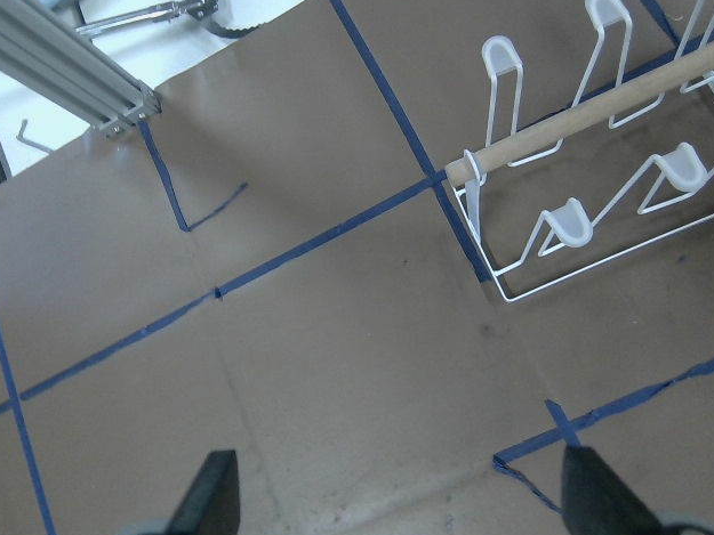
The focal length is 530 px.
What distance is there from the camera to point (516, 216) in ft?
1.500

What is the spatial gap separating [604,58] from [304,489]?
0.463 m

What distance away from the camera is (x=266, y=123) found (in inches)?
20.95

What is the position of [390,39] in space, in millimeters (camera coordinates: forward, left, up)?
(514, -32, 223)

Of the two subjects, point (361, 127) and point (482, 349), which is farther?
point (361, 127)

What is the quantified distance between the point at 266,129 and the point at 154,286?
195mm

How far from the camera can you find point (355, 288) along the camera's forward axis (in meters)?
0.484

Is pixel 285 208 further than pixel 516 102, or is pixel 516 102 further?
pixel 285 208

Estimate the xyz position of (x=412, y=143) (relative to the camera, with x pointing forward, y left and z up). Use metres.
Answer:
(0.492, -0.052, 0.116)

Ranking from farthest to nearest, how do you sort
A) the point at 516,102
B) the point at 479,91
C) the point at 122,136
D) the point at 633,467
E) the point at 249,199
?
the point at 122,136
the point at 249,199
the point at 479,91
the point at 516,102
the point at 633,467

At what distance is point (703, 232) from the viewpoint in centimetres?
42.1

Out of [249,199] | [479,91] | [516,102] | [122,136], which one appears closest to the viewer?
[516,102]

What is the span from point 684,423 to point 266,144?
1.440 ft

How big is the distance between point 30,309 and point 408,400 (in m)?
0.416

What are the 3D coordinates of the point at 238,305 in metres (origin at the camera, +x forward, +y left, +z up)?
(0.509, 0.114, -0.036)

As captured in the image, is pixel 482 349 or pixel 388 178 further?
pixel 388 178

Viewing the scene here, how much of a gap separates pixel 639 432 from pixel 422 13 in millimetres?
420

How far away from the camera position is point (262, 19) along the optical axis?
2.102 feet

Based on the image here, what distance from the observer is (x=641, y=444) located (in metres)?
0.408

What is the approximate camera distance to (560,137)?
29.5 cm

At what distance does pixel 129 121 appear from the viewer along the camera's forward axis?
1.822ft

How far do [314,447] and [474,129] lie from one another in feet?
1.052

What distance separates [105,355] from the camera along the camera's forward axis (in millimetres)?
537
